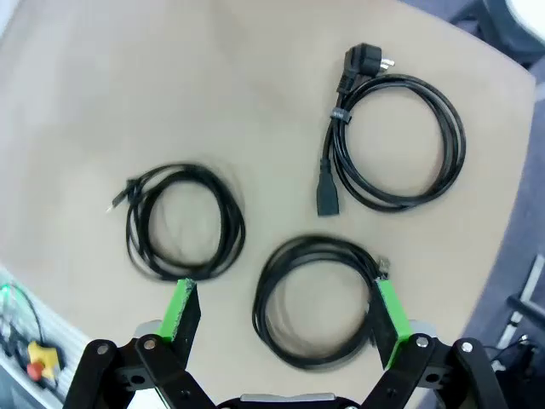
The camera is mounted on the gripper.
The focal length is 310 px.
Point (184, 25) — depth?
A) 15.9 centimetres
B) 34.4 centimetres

B) 34.4 centimetres

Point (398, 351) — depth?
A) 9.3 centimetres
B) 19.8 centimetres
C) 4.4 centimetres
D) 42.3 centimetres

A) 9.3 centimetres

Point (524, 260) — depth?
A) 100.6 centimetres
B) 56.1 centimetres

A) 100.6 centimetres

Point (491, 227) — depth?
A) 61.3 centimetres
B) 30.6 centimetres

B) 30.6 centimetres

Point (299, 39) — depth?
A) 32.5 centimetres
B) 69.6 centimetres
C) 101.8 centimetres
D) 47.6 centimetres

A) 32.5 centimetres

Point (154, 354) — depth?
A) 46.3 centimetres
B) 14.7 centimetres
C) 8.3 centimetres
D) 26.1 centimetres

C) 8.3 centimetres

